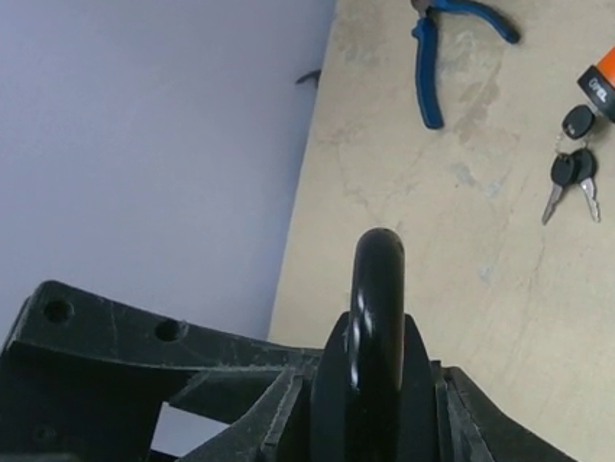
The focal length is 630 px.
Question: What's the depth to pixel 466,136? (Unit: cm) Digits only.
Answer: 53.9

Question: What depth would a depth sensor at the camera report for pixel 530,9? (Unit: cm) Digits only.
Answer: 49.7

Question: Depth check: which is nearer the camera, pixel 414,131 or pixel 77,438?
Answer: pixel 77,438

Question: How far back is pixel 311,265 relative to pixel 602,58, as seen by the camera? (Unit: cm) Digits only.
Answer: 32.1

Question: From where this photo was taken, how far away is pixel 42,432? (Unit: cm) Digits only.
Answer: 18.9

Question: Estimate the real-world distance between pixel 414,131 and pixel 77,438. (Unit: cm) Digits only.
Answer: 47.3

